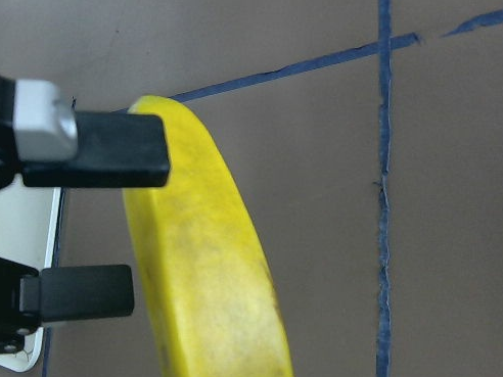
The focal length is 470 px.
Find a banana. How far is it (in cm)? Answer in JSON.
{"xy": [203, 267], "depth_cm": 13.3}
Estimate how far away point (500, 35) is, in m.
0.319
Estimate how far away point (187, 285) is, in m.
0.130
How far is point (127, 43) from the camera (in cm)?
57.3
